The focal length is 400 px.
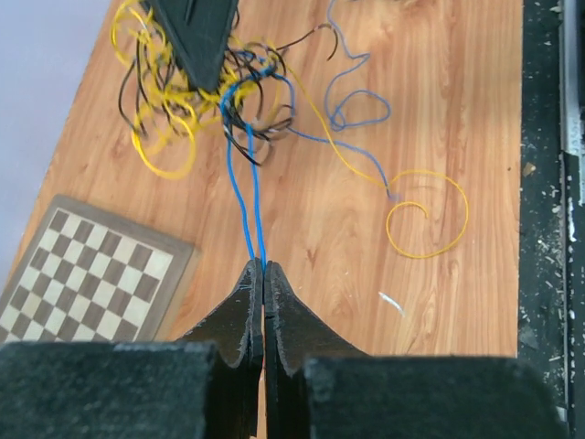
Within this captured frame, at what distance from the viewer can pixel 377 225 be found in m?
0.440

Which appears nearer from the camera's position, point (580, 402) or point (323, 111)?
point (580, 402)

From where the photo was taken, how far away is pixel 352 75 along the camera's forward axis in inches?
20.36

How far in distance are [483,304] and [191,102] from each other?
318mm

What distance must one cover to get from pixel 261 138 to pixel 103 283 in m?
0.283

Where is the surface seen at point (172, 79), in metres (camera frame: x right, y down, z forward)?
(-0.070, -0.081, 0.225)

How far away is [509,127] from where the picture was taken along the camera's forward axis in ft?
1.409

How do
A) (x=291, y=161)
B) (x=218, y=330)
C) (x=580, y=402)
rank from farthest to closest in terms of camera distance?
(x=291, y=161) → (x=580, y=402) → (x=218, y=330)

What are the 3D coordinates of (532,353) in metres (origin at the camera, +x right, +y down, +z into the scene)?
(0.211, 0.118, 0.358)

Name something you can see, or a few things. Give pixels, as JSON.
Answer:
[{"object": "doubled blue strand", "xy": [257, 206]}]

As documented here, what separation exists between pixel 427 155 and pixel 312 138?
0.460ft

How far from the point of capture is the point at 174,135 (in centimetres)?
58.5

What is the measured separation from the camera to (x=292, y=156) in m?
0.504

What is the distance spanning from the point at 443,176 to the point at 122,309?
410 millimetres

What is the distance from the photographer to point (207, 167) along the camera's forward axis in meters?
0.542

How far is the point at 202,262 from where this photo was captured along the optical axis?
49.5 cm

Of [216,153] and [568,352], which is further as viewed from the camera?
[216,153]

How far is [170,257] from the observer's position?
1.587 ft
